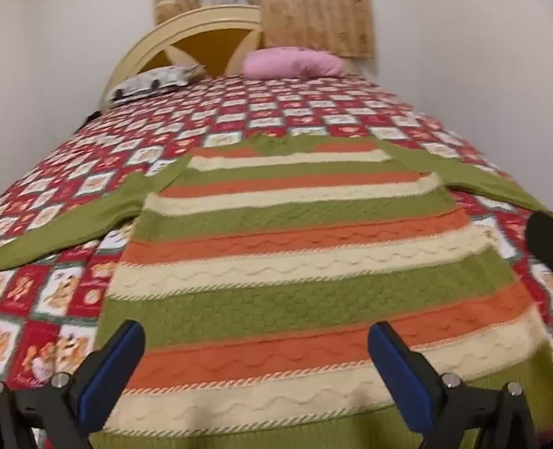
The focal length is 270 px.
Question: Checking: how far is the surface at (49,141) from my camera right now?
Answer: 1589 mm

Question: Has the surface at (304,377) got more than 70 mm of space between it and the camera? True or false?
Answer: true

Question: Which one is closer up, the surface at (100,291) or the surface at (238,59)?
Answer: the surface at (100,291)

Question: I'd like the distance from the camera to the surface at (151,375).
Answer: 162 mm

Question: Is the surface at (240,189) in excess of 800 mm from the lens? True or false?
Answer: false

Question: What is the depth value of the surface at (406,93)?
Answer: 1830 mm

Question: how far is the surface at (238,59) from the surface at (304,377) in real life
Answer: 1924 mm

